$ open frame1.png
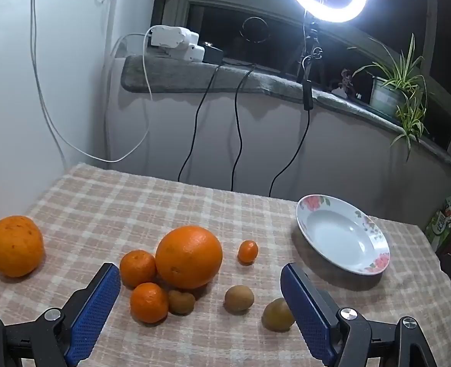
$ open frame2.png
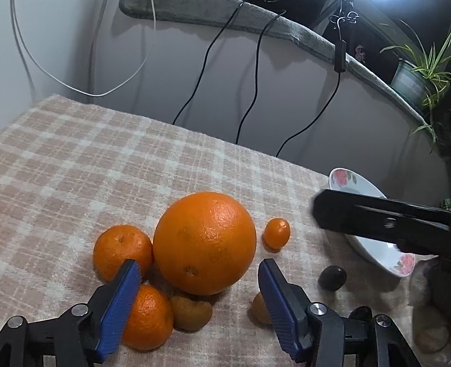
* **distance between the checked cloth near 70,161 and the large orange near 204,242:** 16.2 cm
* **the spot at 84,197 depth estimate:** 16.7 cm
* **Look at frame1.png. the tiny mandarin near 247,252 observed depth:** 27.1 cm
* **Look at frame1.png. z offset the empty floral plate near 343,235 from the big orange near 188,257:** 15.8 cm
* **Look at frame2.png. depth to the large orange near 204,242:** 11.4 cm
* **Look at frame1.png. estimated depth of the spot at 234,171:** 57.2 cm
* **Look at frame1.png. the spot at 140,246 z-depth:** 26.1 cm
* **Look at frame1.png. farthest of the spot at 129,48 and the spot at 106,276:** the spot at 129,48
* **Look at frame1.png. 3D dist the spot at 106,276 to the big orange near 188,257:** 11.4 cm
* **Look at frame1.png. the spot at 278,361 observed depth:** 17.0 cm
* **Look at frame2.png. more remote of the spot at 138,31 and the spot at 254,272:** the spot at 138,31
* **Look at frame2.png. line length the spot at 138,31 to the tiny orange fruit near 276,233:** 41.1 cm
